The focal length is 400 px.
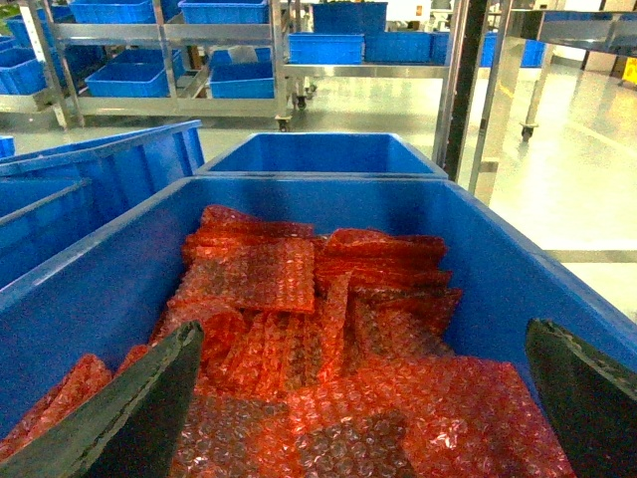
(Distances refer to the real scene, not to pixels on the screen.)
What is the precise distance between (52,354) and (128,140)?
46.0 cm

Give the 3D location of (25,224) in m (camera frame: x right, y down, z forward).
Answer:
(-0.311, -0.022, 0.412)

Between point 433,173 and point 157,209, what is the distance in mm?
371

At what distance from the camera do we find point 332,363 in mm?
294

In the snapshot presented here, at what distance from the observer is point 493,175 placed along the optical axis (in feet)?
2.65

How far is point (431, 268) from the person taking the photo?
44.8 cm

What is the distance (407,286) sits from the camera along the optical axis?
0.43 m

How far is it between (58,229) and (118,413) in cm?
48.7

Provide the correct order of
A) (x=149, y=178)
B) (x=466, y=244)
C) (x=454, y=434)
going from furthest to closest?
(x=149, y=178) → (x=466, y=244) → (x=454, y=434)

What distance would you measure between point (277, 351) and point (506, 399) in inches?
6.65

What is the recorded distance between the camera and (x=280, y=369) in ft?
0.99

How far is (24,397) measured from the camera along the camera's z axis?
0.749 ft

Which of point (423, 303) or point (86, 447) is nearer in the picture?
point (86, 447)

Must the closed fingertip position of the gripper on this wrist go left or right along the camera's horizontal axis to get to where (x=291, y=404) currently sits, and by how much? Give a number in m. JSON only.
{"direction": "left", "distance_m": 0.031}

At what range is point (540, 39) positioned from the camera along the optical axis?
70.2cm

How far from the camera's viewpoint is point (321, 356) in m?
0.31

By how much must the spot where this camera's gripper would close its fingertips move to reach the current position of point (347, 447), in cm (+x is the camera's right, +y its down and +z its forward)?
(0.4, 9.2, 12.4)

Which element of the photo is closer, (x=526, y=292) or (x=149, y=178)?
(x=526, y=292)

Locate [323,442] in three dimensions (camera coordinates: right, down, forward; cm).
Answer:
(0.0, 11.4, 22.9)

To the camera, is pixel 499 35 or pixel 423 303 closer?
pixel 423 303

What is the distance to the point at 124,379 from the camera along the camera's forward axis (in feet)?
0.25

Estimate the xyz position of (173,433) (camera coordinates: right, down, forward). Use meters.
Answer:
(-0.033, 0.041, 0.087)

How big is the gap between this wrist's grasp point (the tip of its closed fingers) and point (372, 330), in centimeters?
28.1

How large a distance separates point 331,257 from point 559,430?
36.3 cm

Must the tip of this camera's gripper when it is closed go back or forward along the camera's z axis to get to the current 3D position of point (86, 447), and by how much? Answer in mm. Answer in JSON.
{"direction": "back", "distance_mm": 39}

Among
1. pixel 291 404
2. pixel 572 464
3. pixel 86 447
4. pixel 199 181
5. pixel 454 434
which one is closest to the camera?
pixel 86 447

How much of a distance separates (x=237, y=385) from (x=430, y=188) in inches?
14.33
